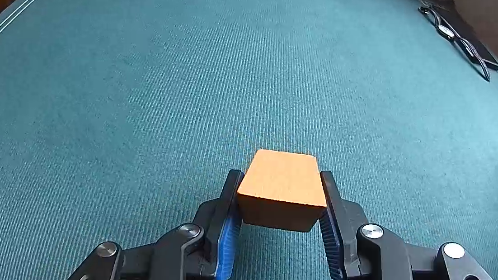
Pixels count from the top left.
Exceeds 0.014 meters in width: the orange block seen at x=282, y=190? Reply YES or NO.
YES
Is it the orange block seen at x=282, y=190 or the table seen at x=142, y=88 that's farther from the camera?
The table
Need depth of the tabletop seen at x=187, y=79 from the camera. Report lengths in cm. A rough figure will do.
20 centimeters
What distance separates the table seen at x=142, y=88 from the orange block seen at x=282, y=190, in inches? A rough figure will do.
5 inches
